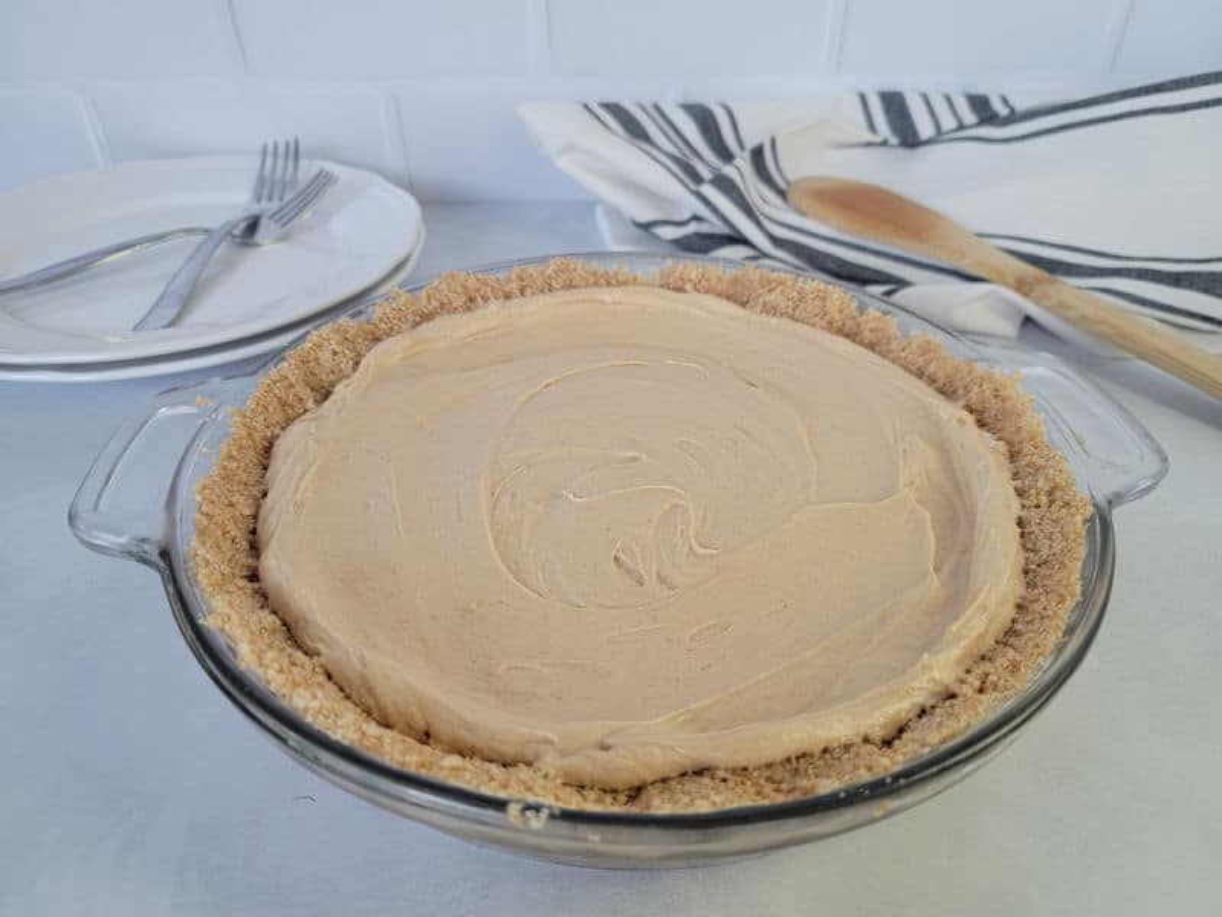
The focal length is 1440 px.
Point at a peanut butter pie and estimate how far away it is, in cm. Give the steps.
Location: (640, 535)
Endpoints: (200, 523), (1080, 547)
Size in the image = √((1080 - 200)² + (547 - 523)²) = 880 px
True size ≈ 23.1 cm
Depth = focal length × true size / size in the image = 1440 × 23.1 / 880 = 37.8 cm
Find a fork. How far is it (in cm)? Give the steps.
Location: (206, 249)
Endpoints: (144, 330), (300, 144)
Size in the image = √((300 - 144)² + (330 - 144)²) = 243 px
True size ≈ 9.4 cm
Depth = focal length × true size / size in the image = 1440 × 9.4 / 243 = 55.7 cm
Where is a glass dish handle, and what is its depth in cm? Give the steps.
Location: (1085, 424)
Endpoints: (973, 338), (1152, 489)
Size in the image = √((1152 - 973)² + (489 - 338)²) = 234 px
True size ≈ 6.6 cm
Depth = focal length × true size / size in the image = 1440 × 6.6 / 234 = 40.6 cm
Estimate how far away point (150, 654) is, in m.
0.403
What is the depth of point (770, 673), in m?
0.343
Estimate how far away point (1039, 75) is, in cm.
59.5
